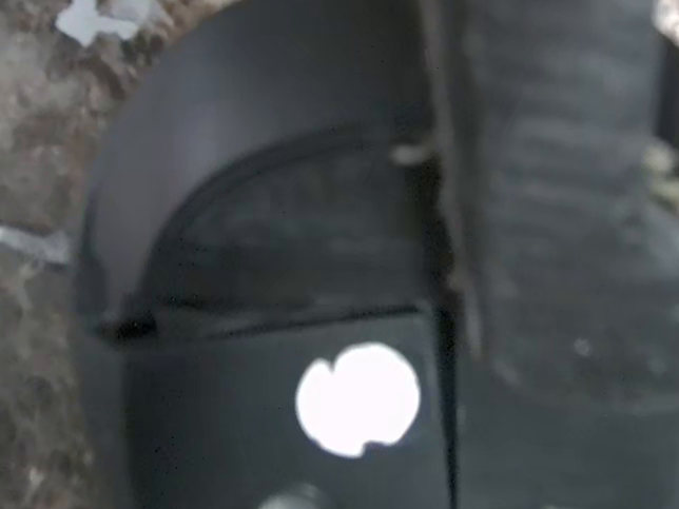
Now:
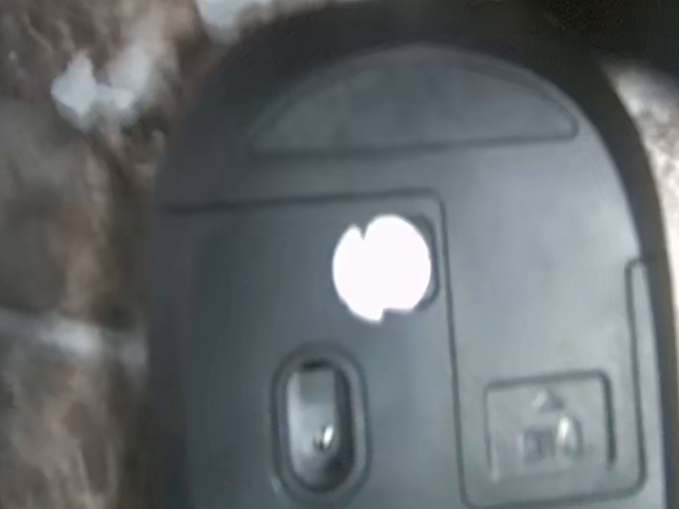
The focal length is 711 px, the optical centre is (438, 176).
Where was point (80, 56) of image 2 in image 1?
out of view
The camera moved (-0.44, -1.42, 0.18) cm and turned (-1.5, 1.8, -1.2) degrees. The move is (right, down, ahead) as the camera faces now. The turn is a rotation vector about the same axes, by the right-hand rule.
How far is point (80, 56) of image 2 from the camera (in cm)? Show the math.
Same point in image 1: out of view, so can't triangulate
Estimated depth ~ 10.5 cm
